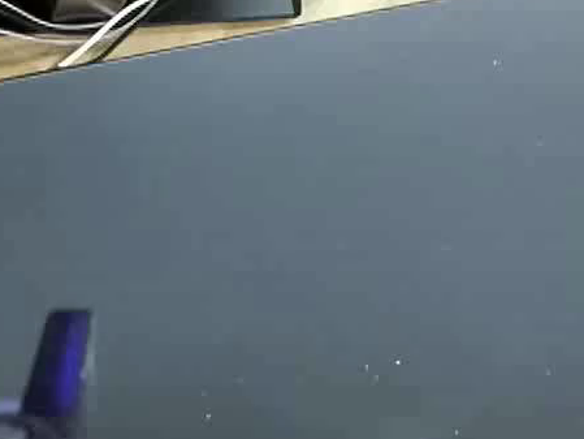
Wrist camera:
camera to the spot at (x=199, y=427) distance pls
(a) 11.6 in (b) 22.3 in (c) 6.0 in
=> b
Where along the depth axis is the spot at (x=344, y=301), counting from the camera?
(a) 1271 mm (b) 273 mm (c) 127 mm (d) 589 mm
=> d
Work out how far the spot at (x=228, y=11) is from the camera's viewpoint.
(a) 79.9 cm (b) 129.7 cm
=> b
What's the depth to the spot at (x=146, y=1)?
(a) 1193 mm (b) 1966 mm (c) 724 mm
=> a
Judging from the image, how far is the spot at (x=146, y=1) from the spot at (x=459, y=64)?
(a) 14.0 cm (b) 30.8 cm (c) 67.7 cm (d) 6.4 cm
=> c
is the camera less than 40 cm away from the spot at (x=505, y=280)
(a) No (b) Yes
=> a
